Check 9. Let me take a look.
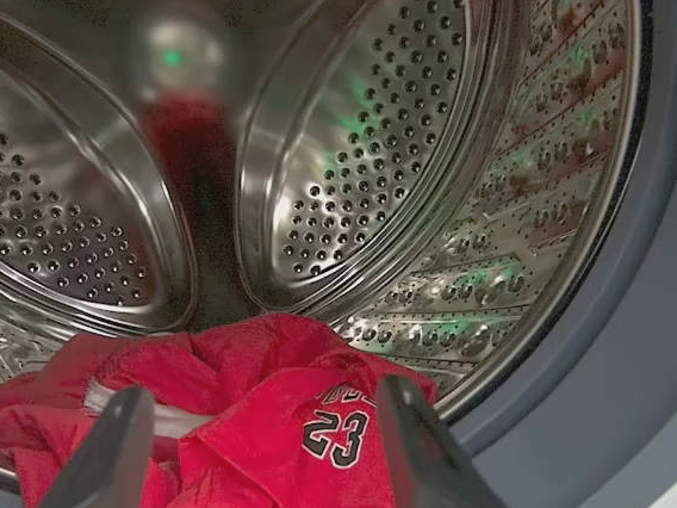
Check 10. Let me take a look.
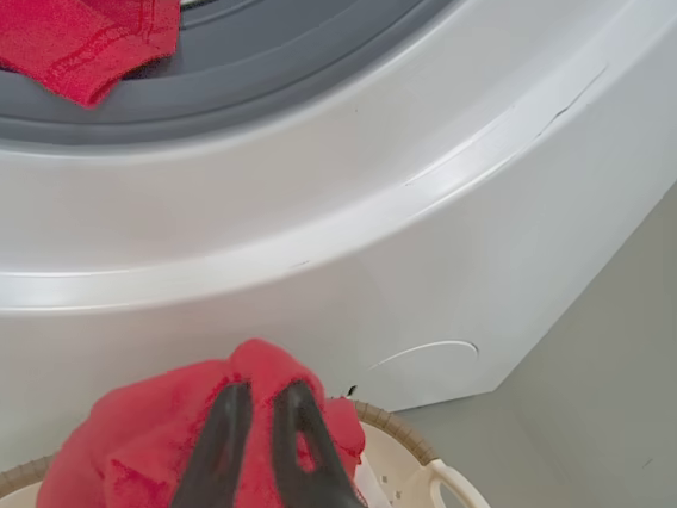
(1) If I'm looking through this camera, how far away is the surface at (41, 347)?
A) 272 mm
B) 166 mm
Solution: A
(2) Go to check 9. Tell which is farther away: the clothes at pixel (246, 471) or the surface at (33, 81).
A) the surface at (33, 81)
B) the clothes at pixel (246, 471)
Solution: A
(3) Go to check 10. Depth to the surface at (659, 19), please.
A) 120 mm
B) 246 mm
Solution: B
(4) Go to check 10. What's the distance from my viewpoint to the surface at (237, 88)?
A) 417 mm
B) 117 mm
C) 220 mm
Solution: C
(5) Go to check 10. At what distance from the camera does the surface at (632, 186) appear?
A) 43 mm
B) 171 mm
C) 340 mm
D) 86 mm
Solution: C
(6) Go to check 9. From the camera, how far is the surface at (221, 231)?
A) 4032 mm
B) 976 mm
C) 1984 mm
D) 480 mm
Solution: D
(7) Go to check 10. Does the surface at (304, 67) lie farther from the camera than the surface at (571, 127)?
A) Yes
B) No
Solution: B
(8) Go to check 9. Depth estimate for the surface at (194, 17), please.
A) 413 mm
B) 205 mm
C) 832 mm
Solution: A
